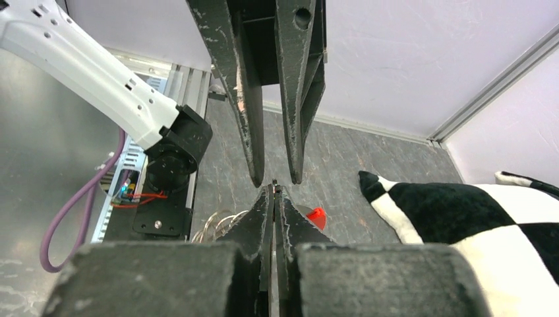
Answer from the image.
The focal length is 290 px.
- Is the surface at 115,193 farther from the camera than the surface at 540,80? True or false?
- False
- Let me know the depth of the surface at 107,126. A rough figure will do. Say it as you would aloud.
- Fifty-one centimetres
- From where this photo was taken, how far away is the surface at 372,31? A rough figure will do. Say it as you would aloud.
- Sixty-two centimetres
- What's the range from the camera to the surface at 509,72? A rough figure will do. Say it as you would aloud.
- Seventy-one centimetres
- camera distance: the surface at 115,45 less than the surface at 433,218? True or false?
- False
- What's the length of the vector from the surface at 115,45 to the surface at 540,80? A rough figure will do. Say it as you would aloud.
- Ninety-seven centimetres
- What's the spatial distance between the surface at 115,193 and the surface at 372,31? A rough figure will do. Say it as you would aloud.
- Fifty-nine centimetres
